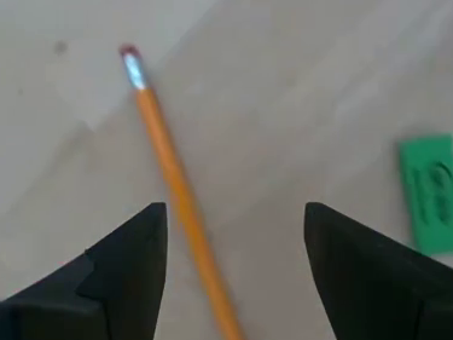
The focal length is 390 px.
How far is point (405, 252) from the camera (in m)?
0.07
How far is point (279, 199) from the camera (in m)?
0.16
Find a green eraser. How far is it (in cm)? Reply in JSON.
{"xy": [429, 163], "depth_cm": 14.8}
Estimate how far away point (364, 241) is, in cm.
8.0
